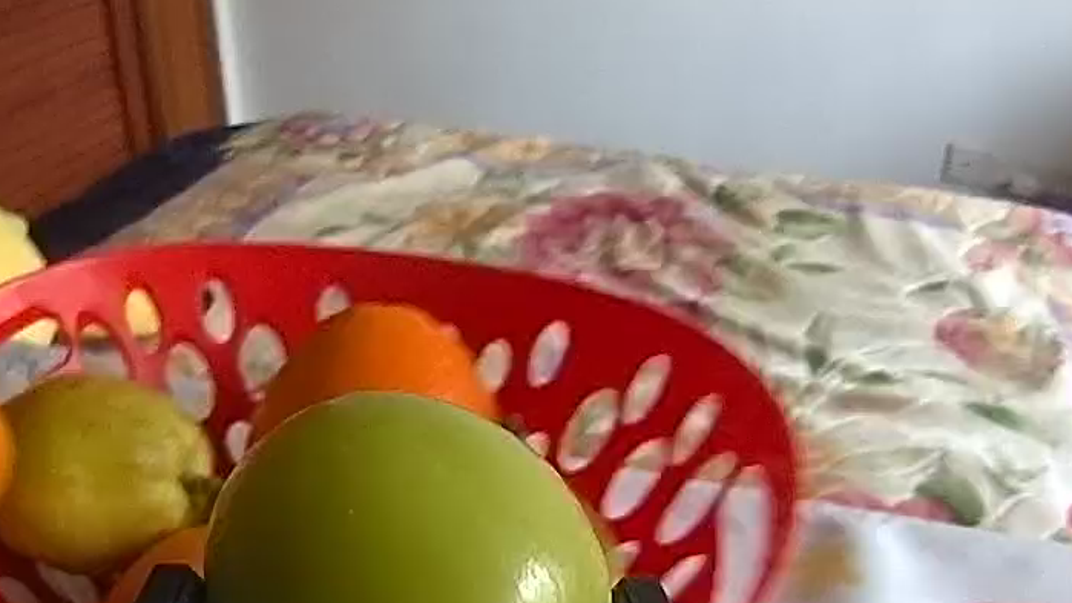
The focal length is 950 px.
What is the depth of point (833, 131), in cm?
184.5
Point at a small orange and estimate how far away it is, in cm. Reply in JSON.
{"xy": [381, 345], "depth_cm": 26.5}
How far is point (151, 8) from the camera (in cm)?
129.0
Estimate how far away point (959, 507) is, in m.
0.680
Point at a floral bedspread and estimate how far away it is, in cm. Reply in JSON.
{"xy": [968, 359], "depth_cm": 86.1}
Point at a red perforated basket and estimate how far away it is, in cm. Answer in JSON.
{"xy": [637, 401], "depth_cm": 27.5}
